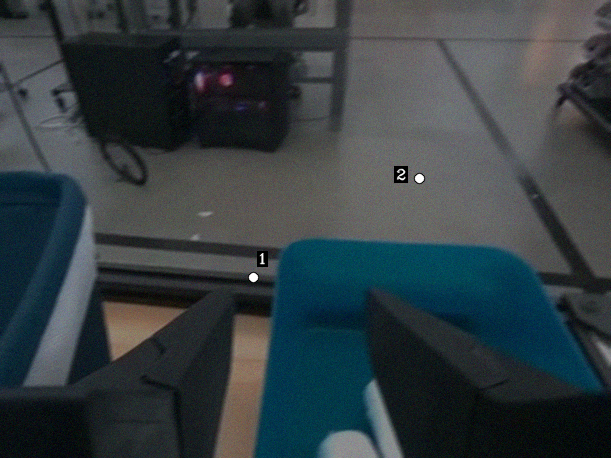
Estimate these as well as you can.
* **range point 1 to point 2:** 6.3 feet.
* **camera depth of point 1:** 0.9 feet.
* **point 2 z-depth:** 6.8 feet.
